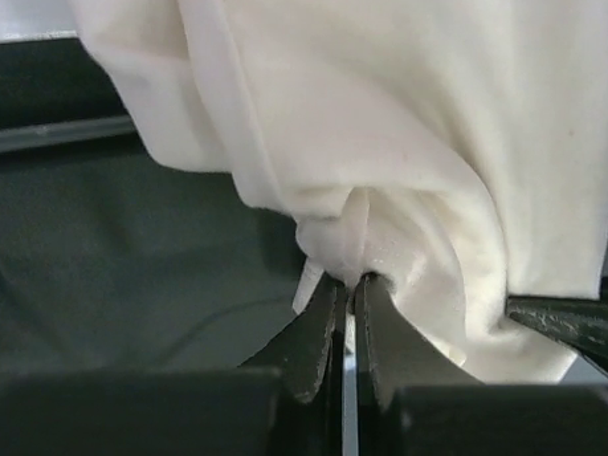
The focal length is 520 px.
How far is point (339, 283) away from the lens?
130 millimetres

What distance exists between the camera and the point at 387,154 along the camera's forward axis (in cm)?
13.7

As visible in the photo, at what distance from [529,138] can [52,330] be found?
16.5 cm

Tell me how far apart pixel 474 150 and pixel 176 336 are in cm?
12.2

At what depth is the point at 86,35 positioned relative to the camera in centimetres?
11.9

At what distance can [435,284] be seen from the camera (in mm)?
160

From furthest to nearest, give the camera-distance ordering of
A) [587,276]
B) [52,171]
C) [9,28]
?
[587,276] → [52,171] → [9,28]

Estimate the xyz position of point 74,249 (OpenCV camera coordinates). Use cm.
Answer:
(-6.8, 0.6, 16.1)

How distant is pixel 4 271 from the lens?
159 millimetres

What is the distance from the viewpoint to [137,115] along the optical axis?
0.13 m

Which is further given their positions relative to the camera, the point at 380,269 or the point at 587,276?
the point at 587,276

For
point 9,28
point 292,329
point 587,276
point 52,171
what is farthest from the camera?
point 587,276

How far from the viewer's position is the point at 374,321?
0.335 feet

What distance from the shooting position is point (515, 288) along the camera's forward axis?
18.7 cm

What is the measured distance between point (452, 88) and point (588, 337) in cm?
10.0

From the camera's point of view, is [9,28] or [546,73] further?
[546,73]

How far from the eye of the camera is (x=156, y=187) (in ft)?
0.52

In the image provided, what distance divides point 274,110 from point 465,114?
2.34 inches

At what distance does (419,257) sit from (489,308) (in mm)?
55

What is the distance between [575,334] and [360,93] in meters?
0.12

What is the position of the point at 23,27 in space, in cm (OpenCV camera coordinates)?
(-6.4, -4.6, 12.4)

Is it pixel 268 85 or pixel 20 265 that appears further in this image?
pixel 20 265

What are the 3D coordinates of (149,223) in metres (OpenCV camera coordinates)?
(-0.047, -0.001, 0.163)
